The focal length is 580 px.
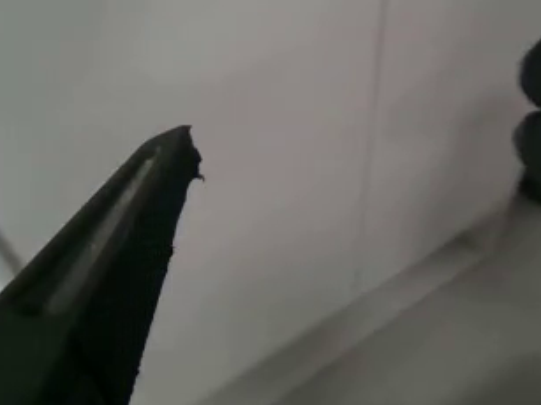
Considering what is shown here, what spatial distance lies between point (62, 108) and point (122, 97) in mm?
30

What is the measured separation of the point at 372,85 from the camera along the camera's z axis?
1.424 ft

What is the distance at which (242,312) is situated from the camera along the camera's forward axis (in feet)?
1.791

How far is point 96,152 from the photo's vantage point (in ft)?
1.069

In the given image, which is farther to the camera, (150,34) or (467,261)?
(467,261)

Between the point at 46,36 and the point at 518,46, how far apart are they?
44.8 cm

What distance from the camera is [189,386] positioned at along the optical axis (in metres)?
0.574

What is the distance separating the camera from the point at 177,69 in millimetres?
322

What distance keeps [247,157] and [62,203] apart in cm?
12.4

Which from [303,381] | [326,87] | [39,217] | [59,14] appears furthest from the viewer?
[303,381]

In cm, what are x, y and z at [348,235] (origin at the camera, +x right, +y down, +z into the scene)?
(8.0, 3.4, 58.6)

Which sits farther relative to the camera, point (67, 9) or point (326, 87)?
point (326, 87)

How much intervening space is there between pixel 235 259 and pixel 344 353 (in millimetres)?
421

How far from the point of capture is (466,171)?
65.2cm

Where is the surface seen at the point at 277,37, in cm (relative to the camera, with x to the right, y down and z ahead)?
(0.4, -10.2, 35.0)

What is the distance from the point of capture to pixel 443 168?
609mm

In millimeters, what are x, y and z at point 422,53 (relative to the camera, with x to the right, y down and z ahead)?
(122, -121, 444)

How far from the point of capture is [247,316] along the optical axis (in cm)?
55.9

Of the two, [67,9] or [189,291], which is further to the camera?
[189,291]

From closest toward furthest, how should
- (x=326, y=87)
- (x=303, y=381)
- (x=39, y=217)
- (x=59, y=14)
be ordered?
(x=59, y=14), (x=39, y=217), (x=326, y=87), (x=303, y=381)

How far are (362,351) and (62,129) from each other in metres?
0.643

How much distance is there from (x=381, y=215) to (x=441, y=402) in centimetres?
36.1

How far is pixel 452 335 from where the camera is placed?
85.2cm
